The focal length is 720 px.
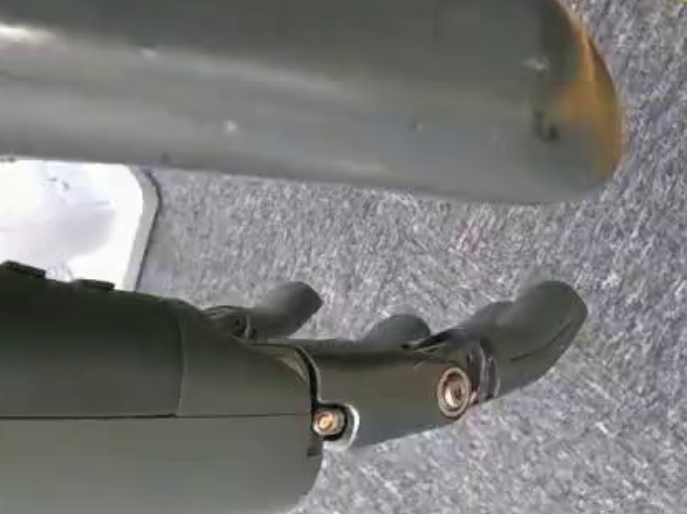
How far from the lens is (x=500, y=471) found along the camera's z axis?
25.67 inches

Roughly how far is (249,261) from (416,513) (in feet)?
1.216

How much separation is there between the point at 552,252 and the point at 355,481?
0.359m

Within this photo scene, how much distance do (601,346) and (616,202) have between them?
11.8 cm

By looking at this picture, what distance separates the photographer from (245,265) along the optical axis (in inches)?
36.45

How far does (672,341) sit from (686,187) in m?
0.117

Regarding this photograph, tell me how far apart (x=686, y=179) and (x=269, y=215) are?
50.2 centimetres

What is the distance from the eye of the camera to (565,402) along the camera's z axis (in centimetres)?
60.0

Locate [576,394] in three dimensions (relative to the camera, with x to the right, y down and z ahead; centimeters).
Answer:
(19.6, 11.5, 59.1)

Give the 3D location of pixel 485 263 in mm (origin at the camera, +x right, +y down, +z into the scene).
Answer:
(131, 6, 651)

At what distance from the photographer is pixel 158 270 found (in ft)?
3.587

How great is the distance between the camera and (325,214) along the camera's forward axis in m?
0.803

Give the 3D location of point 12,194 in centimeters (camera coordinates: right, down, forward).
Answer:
(-50.0, -9.6, 111.2)

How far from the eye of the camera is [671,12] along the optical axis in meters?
0.511

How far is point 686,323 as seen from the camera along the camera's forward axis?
1.710 feet

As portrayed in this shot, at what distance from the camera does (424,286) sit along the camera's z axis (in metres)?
0.707

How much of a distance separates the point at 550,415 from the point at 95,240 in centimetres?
78.2

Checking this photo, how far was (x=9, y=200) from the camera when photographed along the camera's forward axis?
3.609 ft
